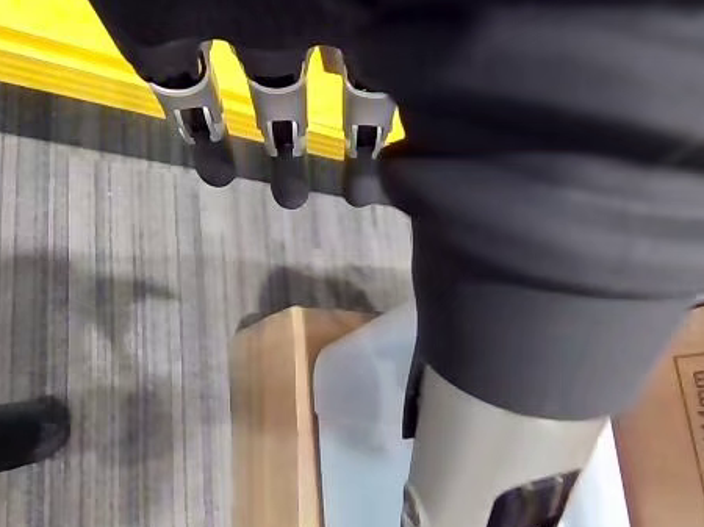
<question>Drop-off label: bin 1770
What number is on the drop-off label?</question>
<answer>Bin 1770</answer>
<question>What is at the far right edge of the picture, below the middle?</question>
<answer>It is a brown surface with dark printing on it, which looks like part of a cardboard box.</answer>
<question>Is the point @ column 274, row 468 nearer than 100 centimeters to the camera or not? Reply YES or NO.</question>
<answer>YES</answer>
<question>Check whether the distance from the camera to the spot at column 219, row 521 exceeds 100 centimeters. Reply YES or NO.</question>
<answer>NO</answer>
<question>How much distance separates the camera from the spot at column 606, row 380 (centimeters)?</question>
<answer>7.0 centimeters</answer>
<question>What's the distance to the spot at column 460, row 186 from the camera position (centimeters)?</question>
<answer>6.1 centimeters</answer>
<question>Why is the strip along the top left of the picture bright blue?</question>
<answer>It isn't blue; it's yellow.</answer>
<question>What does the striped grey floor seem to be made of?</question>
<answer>It seems to be carpet.</answer>
